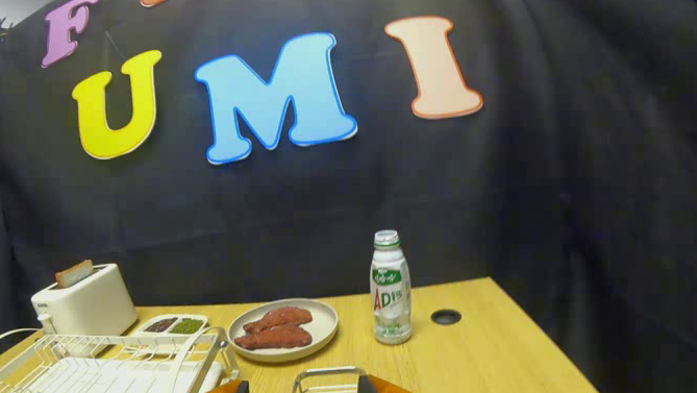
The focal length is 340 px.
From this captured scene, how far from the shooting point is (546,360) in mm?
373

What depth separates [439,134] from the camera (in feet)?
2.39

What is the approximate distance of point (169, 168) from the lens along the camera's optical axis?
29.48 inches

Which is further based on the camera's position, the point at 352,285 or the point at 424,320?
the point at 352,285

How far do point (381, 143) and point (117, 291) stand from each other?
703 mm

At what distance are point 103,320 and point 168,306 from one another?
21.3 centimetres

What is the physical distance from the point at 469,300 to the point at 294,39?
76.3cm

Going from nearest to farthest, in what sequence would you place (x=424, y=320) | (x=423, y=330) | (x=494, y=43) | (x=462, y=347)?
1. (x=462, y=347)
2. (x=423, y=330)
3. (x=424, y=320)
4. (x=494, y=43)

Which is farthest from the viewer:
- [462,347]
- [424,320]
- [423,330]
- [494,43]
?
[494,43]

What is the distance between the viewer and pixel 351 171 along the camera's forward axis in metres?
0.74

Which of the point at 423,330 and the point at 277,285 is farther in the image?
the point at 277,285

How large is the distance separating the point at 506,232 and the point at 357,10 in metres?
0.69

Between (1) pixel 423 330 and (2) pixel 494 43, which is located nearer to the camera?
(1) pixel 423 330

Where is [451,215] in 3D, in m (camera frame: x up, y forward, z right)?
(-0.041, 0.737, 0.230)

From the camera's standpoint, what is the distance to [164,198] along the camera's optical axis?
0.75 metres

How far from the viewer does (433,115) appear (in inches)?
28.55

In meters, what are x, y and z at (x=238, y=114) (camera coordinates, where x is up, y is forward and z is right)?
(0.226, 0.742, -0.246)

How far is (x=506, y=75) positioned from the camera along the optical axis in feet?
2.34

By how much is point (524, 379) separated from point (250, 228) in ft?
2.12

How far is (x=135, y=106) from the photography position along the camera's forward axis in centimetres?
73.8

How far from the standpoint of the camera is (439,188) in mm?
734

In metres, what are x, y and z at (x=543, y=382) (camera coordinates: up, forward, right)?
(-0.254, 0.325, 0.266)

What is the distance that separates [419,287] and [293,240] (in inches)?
12.43
